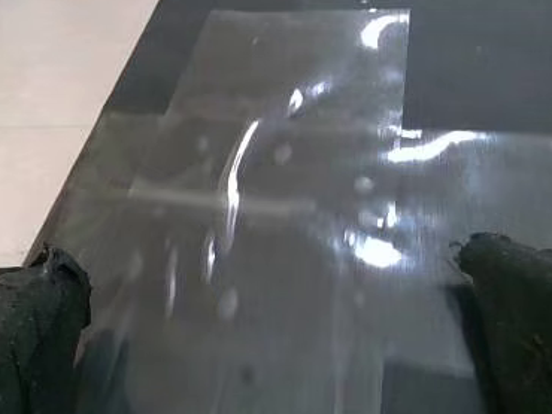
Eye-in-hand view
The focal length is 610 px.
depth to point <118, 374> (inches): 5
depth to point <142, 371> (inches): 5
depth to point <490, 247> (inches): 4
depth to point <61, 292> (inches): 3
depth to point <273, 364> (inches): 5
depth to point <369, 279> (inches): 5
